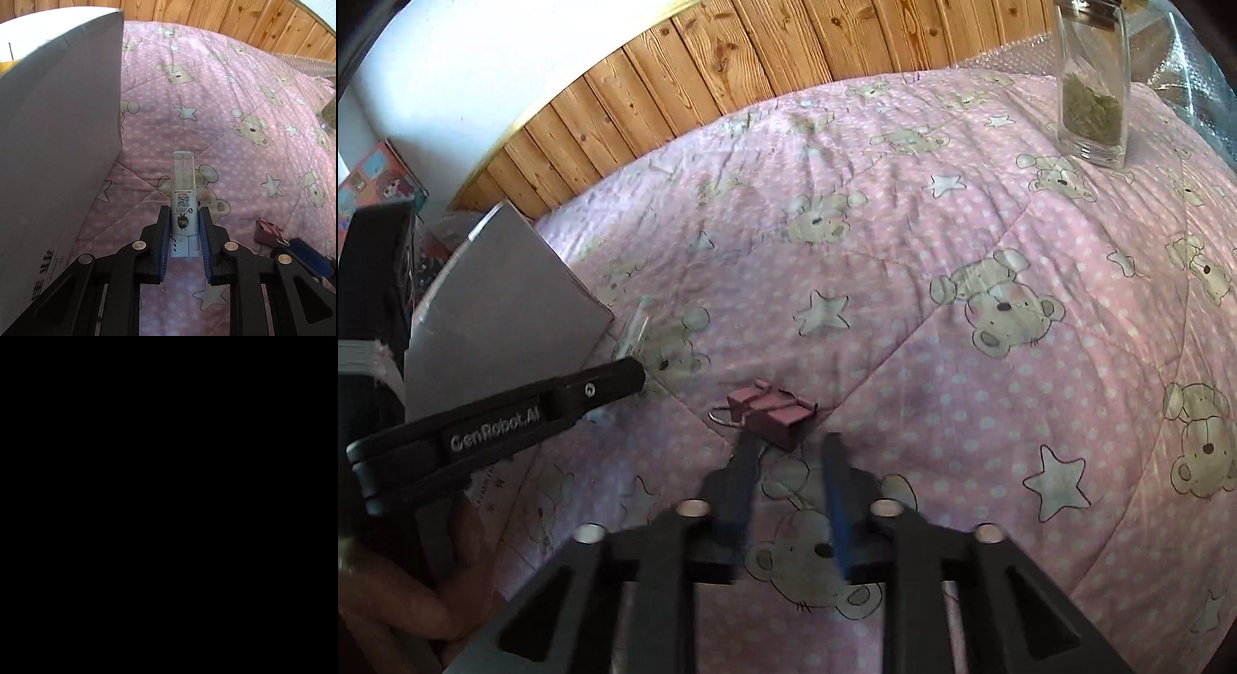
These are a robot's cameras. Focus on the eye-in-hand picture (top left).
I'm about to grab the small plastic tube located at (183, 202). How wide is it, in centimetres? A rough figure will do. roughly 2 cm
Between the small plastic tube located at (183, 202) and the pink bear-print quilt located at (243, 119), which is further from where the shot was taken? The pink bear-print quilt is the farther one.
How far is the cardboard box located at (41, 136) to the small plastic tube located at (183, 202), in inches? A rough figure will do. 4 in or so.
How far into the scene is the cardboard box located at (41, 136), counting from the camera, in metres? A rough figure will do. That's 0.05 m.
